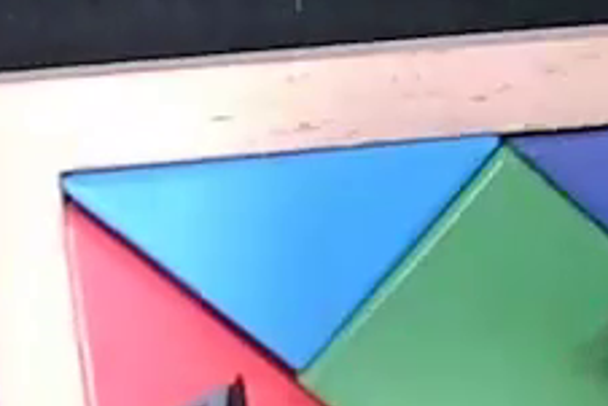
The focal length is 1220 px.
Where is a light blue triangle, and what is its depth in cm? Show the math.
Pixel: (281, 235)
Opposite edges: (281, 156), (301, 368)
Size in the image = sqrt((301 - 281)^2 + (368 - 156)^2) = 213 px
True size ≈ 2.4 cm
Depth = focal length * true size / size in the image = 1220 * 2.4 / 213 = 13.7 cm
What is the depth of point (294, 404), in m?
0.14
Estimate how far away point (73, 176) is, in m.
0.13
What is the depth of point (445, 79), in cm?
12.9
